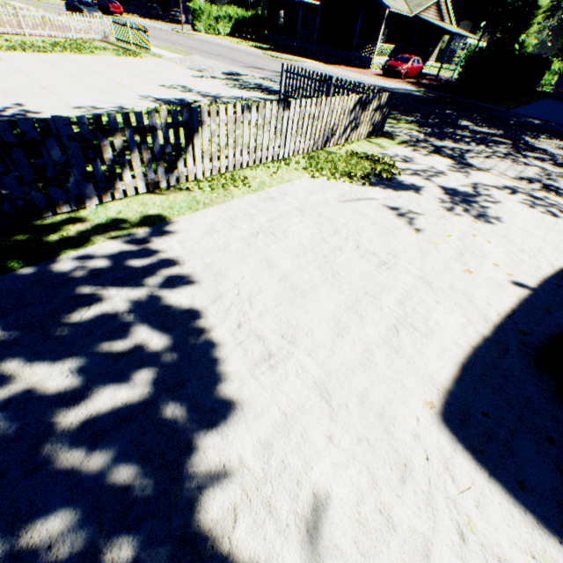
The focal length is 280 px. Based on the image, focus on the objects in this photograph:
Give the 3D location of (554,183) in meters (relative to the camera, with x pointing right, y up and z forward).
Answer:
(8.10, 2.91, 8.34)

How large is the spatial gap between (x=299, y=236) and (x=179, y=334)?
254cm

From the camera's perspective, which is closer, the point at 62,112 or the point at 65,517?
the point at 65,517

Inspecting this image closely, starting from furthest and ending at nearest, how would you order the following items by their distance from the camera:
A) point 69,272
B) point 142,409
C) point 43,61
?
point 43,61
point 69,272
point 142,409

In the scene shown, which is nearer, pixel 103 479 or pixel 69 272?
pixel 103 479

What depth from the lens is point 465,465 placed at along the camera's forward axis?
94.3 inches

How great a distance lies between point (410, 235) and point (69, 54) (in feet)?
62.6

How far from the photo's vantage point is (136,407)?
7.89 feet

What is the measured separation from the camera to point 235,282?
12.0ft

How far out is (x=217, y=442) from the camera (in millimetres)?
2293

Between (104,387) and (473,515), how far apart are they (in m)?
3.17

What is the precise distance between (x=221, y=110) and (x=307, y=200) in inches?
89.0

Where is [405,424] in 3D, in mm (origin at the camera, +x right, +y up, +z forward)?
(1137, -1315, 2590)

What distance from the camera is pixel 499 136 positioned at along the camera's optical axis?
12.4 metres

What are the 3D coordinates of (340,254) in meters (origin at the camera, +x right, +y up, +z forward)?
(0.93, 0.42, 4.42)

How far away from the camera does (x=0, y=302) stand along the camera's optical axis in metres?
3.01

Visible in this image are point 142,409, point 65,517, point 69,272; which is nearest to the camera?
point 65,517

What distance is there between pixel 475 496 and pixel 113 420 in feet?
9.78

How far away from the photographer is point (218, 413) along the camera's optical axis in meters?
2.46

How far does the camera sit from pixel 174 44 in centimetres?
2316

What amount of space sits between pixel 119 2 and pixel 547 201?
261ft

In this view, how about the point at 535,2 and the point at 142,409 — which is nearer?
the point at 142,409

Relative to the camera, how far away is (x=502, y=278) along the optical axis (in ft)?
14.8
